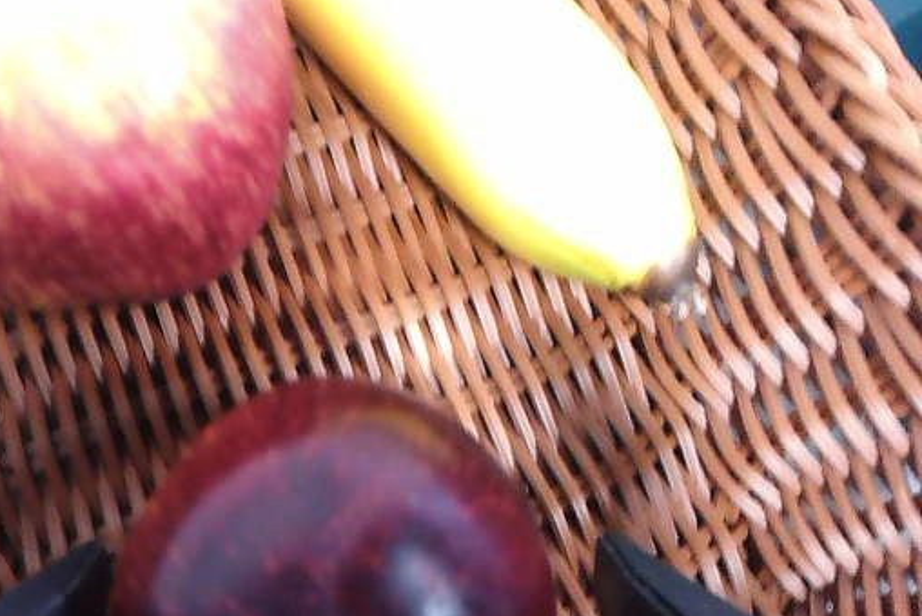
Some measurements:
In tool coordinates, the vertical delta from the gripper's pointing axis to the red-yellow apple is 6.5 cm up.
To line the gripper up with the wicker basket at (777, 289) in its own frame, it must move 3.2 cm up.
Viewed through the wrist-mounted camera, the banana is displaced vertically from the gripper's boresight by 6.5 cm up.
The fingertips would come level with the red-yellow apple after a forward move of 0.6 cm.
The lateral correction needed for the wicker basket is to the right.
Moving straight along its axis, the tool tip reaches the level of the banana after 4.1 cm.
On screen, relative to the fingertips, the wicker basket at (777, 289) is higher.
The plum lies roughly 2.8 cm from the fingertips.
